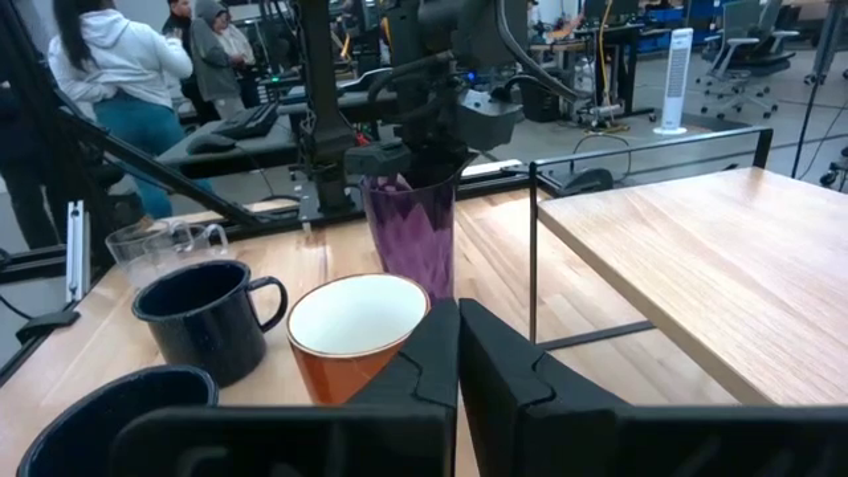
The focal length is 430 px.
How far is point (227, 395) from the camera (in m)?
0.391
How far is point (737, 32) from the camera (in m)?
3.869
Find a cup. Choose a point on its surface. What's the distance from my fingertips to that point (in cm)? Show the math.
Where the fingertips would meet: at (464, 315), depth ≈ 10.9 cm
Cup: at (207, 339), depth ≈ 37.4 cm
Ahead = object depth − fingertip depth = 37.4 − 10.9 = 26.5 cm
Right of the fingertips ≈ -19.8 cm
Down from the fingertips ≈ 6.7 cm
Total distance = √(ahead² + right² + down²) = √(26.5² + (-19.8)² + 6.7²) = 33.8 cm
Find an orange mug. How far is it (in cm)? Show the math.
Location: (354, 318)
Edges: (301, 373), (398, 276)
Apparent span = √((398 − 301)² + (373 − 276)²) = 137 px
True span ≈ 9.6 cm
Distance from the camera = focal length × true span ÷ apparent span = 430 × 9.6 ÷ 137 = 30.1 cm
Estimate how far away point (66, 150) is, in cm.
61.0
